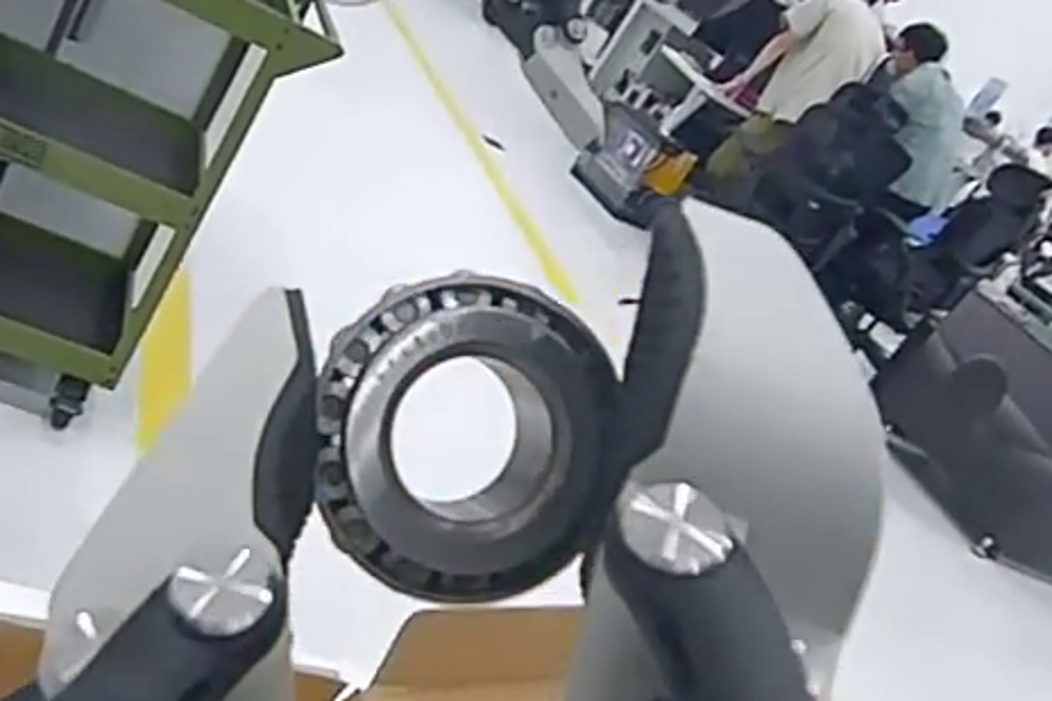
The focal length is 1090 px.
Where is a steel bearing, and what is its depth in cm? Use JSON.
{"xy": [495, 543], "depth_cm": 12.2}
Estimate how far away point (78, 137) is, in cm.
153.8
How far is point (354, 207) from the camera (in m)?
2.97
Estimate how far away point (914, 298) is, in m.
3.99
